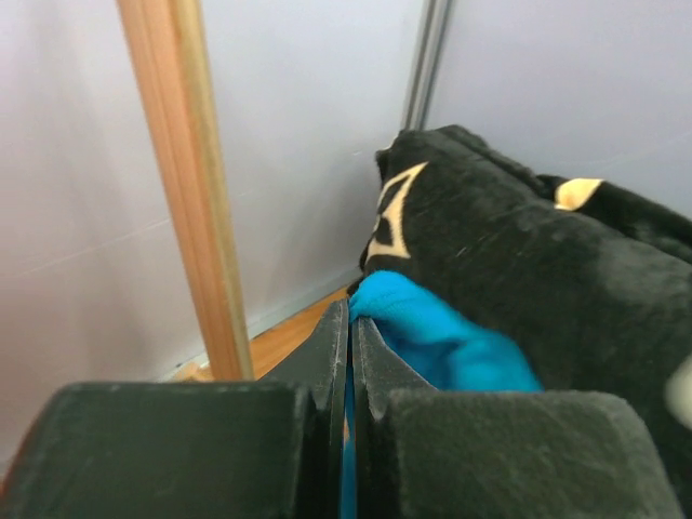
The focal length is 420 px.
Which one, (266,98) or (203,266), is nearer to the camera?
(203,266)

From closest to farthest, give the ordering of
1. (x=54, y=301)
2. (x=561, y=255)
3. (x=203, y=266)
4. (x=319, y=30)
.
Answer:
(x=203, y=266)
(x=561, y=255)
(x=54, y=301)
(x=319, y=30)

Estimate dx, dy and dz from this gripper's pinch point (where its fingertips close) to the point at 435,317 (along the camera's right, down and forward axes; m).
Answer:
(0.030, 0.001, 0.000)

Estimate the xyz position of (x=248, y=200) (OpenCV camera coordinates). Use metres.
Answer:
(-0.133, -0.080, 0.537)

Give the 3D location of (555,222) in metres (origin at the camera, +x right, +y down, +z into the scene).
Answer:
(0.199, -0.040, 0.412)

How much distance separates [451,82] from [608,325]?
1.313ft

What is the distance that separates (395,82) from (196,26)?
17.22 inches

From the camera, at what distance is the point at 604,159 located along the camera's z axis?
49.1cm

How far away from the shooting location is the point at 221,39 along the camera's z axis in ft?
1.313

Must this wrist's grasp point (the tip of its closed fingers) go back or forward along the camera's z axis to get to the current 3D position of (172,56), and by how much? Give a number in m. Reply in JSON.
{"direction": "forward", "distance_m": 0.061}

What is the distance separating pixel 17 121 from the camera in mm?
329

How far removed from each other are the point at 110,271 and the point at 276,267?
24.2 centimetres

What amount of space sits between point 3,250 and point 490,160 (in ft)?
1.633

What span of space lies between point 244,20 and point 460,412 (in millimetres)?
462

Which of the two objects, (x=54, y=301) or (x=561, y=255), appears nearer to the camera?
(x=561, y=255)

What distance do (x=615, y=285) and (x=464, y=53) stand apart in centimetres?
36.9

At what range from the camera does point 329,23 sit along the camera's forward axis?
1.542 feet

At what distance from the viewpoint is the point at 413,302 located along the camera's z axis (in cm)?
14.3

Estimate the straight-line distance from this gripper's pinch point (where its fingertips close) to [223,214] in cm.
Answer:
16.3

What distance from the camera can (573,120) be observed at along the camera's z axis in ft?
1.635

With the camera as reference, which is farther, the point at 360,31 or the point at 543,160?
the point at 543,160

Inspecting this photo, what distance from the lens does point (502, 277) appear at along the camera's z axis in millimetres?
394

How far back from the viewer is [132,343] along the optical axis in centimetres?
53.2

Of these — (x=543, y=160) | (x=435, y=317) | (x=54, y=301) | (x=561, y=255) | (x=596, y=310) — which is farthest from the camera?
(x=543, y=160)

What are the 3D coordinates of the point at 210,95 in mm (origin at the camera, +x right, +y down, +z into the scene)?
(-79, -93, 232)

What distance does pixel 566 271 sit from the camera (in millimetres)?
378

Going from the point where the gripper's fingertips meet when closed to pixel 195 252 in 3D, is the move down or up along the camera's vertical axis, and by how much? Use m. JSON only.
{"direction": "up", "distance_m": 0.027}
